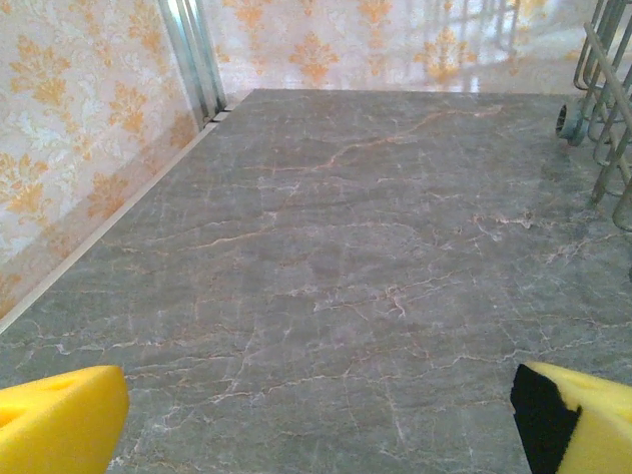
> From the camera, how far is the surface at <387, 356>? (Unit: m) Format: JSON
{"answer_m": 0.197}
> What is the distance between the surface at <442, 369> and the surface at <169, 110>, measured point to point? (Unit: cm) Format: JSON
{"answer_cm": 41.8}
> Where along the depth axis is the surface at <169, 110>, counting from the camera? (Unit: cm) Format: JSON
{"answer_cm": 46.3}
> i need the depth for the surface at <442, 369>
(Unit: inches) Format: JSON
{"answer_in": 7.4}
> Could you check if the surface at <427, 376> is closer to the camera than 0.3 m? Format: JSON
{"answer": true}
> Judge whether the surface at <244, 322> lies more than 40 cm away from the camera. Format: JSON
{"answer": false}
